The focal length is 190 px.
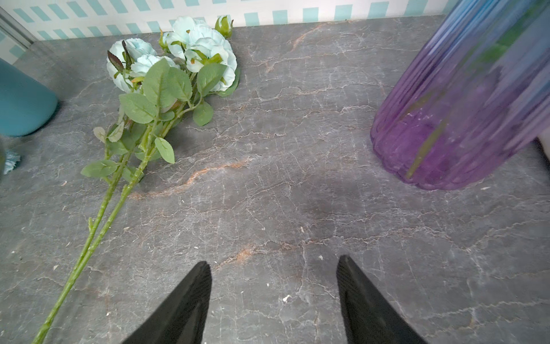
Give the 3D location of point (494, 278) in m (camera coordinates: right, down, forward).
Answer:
(0.191, 0.089, 0.164)

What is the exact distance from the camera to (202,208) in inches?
9.18

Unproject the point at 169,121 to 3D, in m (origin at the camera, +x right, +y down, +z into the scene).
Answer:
(-0.131, -0.055, 0.249)

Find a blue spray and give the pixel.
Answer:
(178, 56)

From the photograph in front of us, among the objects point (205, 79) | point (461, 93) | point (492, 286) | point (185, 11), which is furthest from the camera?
point (185, 11)

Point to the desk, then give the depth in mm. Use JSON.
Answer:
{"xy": [297, 178], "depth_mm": 231}

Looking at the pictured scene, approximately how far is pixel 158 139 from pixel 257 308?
0.204 meters

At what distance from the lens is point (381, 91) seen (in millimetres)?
267

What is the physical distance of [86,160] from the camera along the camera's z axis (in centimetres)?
29.8

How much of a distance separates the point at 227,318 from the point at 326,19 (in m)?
0.486

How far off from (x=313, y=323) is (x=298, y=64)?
0.320m

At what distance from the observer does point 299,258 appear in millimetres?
193

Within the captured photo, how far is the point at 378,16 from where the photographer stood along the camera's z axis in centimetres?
36.6

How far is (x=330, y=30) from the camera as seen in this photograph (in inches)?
13.40

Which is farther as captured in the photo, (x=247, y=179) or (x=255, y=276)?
(x=247, y=179)

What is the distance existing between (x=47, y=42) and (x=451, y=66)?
824mm

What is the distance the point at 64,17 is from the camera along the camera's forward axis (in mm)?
478

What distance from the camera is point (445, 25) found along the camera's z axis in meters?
0.126

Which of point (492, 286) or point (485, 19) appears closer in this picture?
point (485, 19)
